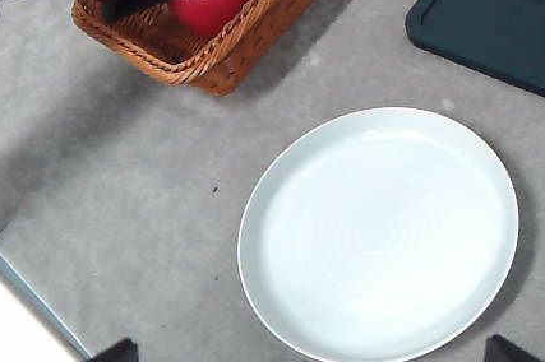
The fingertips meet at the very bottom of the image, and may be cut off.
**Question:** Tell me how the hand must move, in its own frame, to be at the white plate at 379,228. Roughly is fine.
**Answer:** right by 5 centimetres, then down by 7 centimetres, then forward by 25 centimetres

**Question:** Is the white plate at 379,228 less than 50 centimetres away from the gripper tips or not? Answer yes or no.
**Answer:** yes

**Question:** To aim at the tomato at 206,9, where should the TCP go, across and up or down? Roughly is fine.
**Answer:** left by 9 centimetres, then up by 6 centimetres

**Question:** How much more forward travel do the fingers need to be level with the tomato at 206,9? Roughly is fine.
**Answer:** ~41 centimetres

